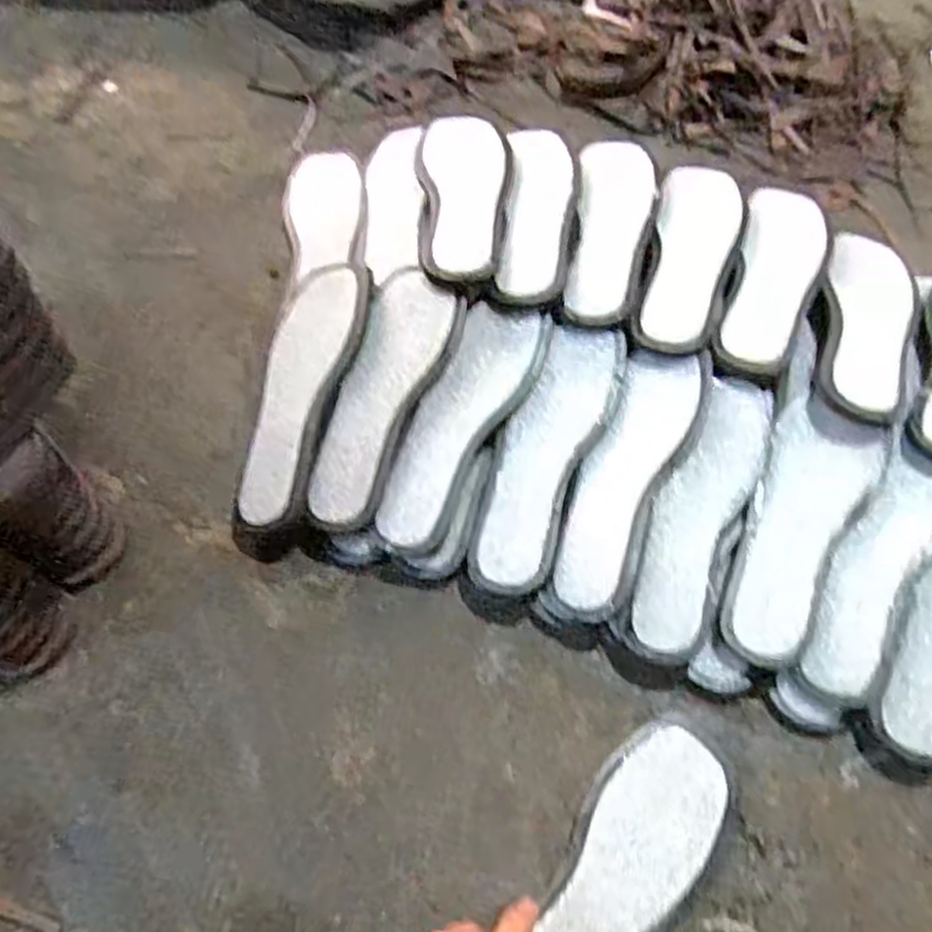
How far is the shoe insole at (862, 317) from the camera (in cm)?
63.3
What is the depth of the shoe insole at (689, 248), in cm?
65.3
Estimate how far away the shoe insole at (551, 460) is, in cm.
59.1
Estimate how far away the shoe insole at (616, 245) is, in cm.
66.3
